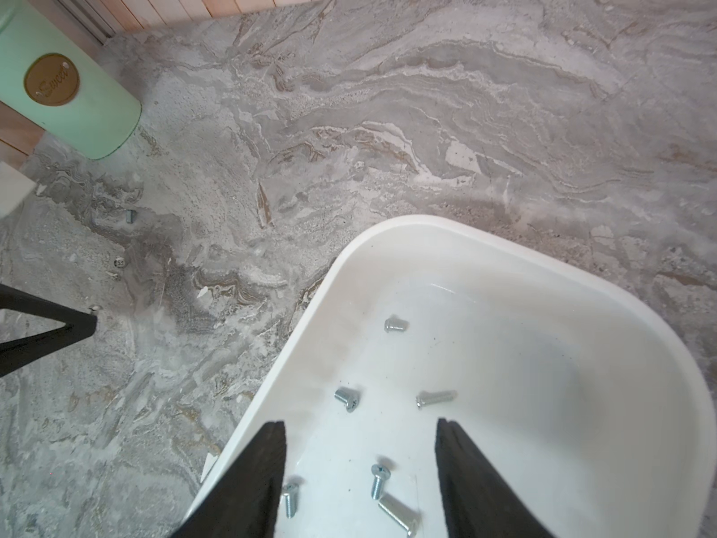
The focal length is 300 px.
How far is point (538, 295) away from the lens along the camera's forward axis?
0.16 metres

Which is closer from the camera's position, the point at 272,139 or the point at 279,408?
the point at 279,408

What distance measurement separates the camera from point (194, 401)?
0.826 feet

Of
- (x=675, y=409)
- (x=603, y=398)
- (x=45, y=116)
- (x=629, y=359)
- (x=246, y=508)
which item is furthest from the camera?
(x=45, y=116)

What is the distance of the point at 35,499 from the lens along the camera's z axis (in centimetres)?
26.9

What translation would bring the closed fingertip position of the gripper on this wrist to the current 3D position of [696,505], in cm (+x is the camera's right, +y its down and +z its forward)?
(11.0, 2.3, 0.3)

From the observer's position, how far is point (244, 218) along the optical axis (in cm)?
30.4

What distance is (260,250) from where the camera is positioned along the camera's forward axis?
28.3 cm

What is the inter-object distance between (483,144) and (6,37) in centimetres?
49.8

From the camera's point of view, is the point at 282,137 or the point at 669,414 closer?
the point at 669,414

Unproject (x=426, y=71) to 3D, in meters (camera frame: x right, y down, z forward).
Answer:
(0.067, -0.181, 0.293)

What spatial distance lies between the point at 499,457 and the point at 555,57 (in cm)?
29.5

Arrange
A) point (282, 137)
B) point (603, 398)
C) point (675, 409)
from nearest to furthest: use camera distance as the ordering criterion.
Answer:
point (675, 409) → point (603, 398) → point (282, 137)

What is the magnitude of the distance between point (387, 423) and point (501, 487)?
14.1cm

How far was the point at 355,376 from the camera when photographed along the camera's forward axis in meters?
0.21

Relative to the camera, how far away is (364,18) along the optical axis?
0.35m

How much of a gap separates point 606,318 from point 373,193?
183 mm

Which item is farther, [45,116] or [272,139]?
[45,116]

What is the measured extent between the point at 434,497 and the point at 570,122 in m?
0.27

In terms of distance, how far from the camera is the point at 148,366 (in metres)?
0.28

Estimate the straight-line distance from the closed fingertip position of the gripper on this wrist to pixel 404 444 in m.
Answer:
0.11

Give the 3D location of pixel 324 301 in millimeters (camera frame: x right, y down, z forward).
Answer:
(-20, 17, 171)

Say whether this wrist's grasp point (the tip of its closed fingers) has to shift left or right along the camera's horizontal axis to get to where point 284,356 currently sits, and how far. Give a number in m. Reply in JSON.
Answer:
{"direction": "left", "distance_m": 0.042}

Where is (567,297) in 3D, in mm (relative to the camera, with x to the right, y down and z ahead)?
(102, 13, 145)

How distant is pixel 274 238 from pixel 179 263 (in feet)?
0.36

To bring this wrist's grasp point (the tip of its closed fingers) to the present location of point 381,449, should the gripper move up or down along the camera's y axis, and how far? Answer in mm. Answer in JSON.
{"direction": "down", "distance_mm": 58}

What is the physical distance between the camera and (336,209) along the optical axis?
272 mm
